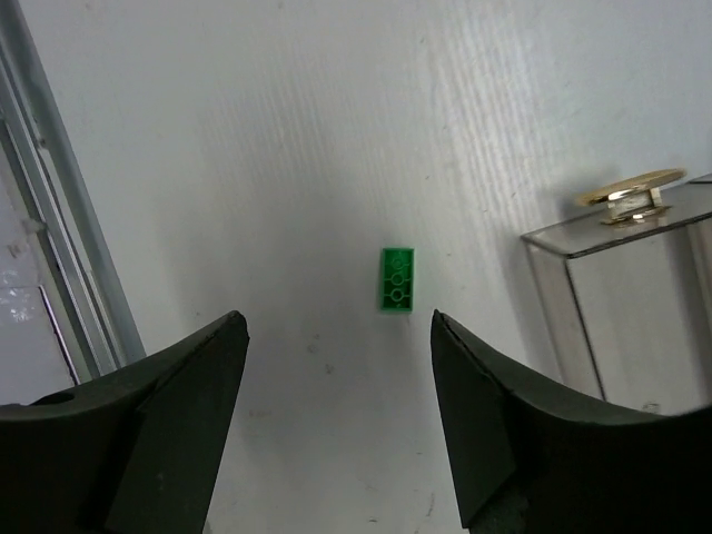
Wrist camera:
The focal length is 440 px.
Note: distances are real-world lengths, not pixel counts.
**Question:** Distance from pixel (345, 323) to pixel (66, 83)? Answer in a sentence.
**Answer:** Pixel (66, 83) and pixel (345, 323) sit about 19.9 cm from each other.

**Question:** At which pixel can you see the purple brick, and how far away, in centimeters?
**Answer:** This image doesn't seem to have a purple brick in it.

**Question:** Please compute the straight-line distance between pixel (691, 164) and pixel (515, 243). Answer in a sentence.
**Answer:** In the real scene, pixel (691, 164) and pixel (515, 243) are separated by 8.8 cm, point to point.

